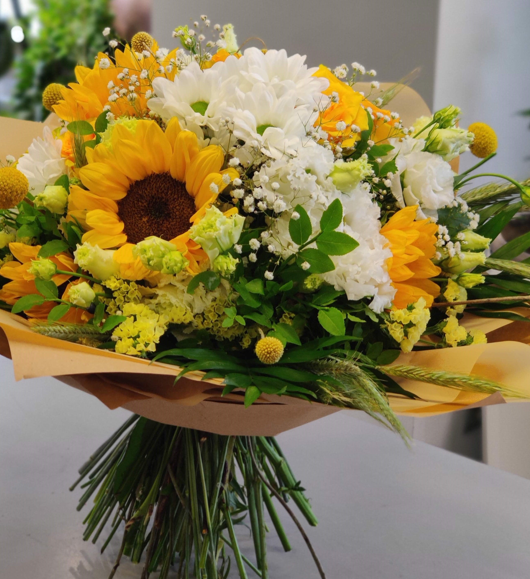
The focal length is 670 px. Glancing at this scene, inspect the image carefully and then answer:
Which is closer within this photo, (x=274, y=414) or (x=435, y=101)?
(x=274, y=414)

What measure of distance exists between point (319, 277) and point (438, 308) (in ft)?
0.58

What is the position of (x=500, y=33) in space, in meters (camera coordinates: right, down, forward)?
(0.62, -0.67, 1.78)

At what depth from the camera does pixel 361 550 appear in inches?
31.4

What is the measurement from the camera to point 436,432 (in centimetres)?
186

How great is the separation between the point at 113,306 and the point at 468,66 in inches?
54.6

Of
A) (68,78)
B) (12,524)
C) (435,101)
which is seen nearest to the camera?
(12,524)

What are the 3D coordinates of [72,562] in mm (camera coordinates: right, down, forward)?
(-212, 300, 735)

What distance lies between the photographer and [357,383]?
1.75ft

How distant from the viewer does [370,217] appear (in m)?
0.61

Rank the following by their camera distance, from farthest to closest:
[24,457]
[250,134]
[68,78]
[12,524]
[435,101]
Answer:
[68,78], [435,101], [24,457], [12,524], [250,134]

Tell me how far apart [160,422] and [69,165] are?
278 mm

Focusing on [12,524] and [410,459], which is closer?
[12,524]

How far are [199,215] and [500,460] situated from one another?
1250 mm

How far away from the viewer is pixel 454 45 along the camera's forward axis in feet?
5.27

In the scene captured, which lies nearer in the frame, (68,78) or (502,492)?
(502,492)

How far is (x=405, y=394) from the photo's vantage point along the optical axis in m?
0.60

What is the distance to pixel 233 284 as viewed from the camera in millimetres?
564

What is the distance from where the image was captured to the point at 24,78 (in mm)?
4468

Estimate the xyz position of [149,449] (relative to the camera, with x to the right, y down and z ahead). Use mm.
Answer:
(-130, 179, 752)

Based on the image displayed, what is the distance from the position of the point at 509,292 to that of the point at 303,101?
31cm

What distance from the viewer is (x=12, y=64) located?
14.5 feet

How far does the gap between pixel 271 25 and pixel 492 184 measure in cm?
132
